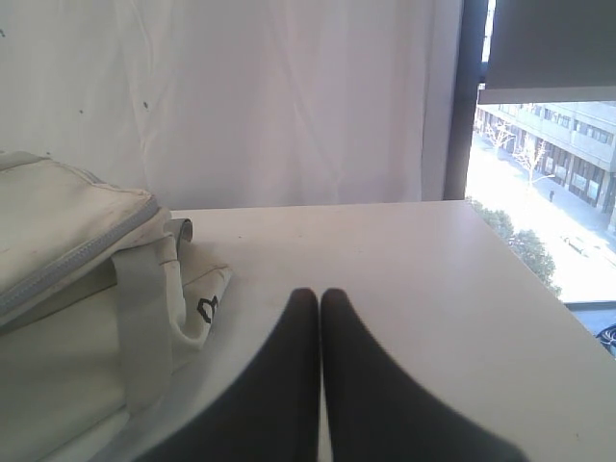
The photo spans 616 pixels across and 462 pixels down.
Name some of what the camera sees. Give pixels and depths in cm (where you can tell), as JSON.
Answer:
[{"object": "window", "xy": [539, 165]}, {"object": "strap", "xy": [144, 319], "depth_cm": 39.4}]

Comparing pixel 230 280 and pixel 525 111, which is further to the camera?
pixel 525 111

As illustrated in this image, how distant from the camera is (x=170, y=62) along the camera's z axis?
714 mm

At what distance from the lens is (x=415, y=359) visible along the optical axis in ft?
1.414

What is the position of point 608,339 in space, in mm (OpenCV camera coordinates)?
(1006, 433, 1599)

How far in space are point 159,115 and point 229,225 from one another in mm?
209

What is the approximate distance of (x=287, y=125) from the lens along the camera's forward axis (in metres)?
0.773

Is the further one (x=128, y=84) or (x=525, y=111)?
(x=525, y=111)

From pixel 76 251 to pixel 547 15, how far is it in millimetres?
976

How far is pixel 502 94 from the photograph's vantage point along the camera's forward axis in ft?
3.369

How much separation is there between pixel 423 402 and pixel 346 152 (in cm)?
74.6

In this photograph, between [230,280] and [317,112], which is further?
[317,112]

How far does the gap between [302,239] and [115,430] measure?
1.161 feet

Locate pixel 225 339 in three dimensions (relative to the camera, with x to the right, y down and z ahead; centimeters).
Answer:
(-7.9, 12.5, 45.9)

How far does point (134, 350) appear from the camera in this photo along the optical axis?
0.386m

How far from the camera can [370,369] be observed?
80 millimetres

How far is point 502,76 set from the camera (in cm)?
100.1

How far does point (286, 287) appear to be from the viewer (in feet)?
1.787
